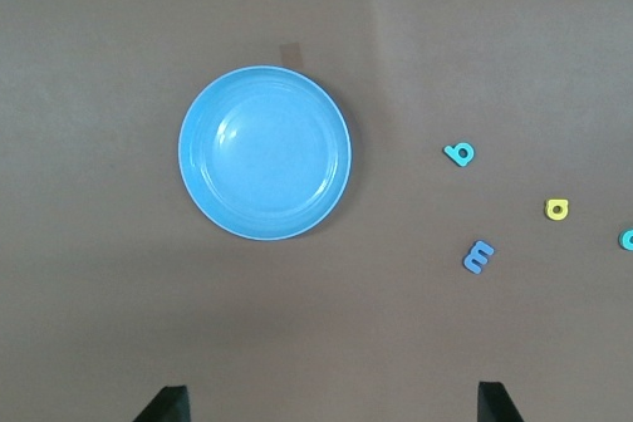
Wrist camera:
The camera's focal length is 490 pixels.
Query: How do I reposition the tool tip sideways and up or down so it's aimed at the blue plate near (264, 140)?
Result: 11.1 centimeters left, 10.7 centimeters up
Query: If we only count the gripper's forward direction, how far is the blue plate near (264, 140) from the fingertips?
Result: about 41.9 centimeters
